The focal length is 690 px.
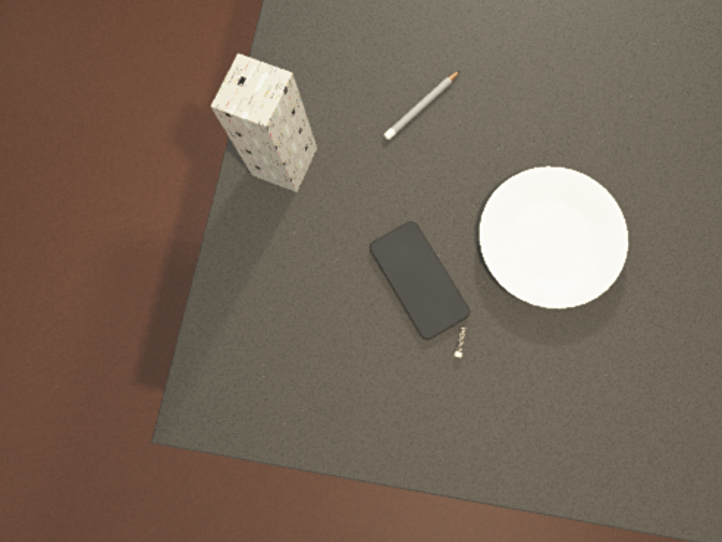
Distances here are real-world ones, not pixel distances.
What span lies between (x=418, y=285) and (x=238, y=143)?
0.288 m

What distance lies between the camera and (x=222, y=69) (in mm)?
2066

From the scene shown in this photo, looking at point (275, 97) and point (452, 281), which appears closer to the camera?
point (275, 97)

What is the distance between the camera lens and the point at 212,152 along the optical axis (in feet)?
6.574

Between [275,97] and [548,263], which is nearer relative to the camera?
[275,97]

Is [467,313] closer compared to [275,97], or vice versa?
[275,97]

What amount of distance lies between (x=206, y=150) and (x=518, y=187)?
130.6 centimetres

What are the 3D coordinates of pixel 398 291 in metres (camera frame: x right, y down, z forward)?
(0.049, 0.027, 0.890)

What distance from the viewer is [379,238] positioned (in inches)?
35.82

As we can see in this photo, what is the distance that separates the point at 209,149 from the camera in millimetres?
2007

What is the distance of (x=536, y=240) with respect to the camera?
35.32 inches

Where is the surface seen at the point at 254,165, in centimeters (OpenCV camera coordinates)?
(-13.8, -13.7, 90.0)

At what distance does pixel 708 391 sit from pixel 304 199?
575mm

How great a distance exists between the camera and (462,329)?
0.873m

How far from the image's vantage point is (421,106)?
3.115ft

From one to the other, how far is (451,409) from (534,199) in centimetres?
29.9

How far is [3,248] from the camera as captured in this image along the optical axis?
1.978 meters
